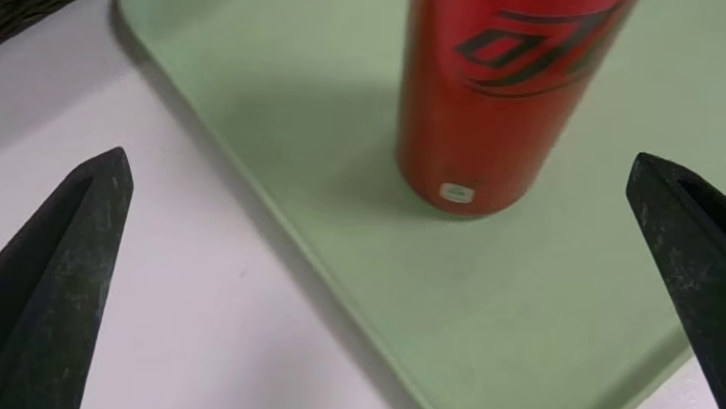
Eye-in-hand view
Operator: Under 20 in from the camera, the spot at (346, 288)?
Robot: yes
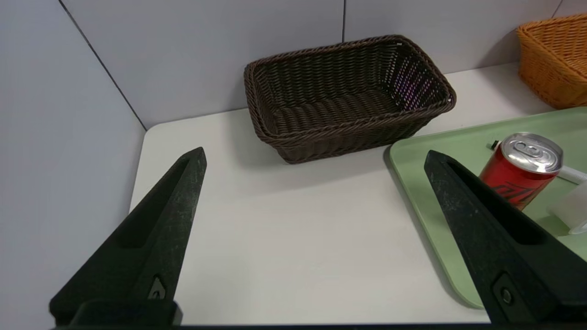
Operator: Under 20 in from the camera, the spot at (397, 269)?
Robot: yes
